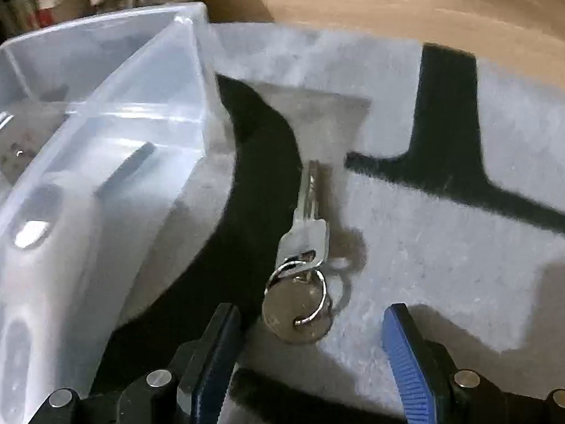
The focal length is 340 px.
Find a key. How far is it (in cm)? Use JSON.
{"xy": [290, 298], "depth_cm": 12.4}
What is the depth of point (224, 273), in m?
0.13
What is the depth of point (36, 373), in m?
0.09
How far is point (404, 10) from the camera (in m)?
0.24
